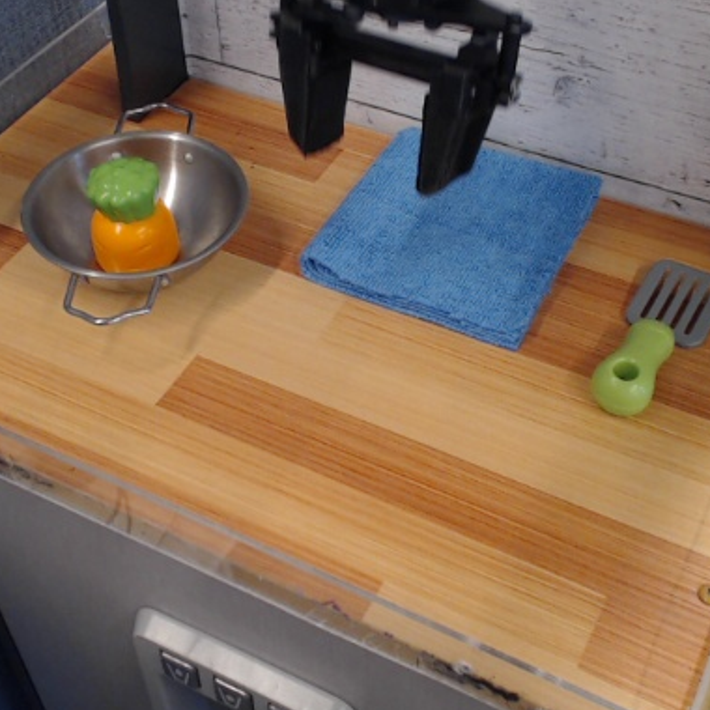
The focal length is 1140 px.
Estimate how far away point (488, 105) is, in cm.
40.2
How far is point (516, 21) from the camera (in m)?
0.380
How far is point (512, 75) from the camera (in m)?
0.388
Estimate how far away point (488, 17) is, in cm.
38.2
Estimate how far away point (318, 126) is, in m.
0.438
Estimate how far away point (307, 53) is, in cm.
41.4
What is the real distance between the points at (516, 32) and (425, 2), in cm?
3.6
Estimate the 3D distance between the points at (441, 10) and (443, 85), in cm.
2.5
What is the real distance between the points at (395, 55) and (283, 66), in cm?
4.5
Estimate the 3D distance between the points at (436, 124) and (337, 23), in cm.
6.2
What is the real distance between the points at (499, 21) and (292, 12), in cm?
8.3
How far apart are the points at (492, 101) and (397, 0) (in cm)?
4.7
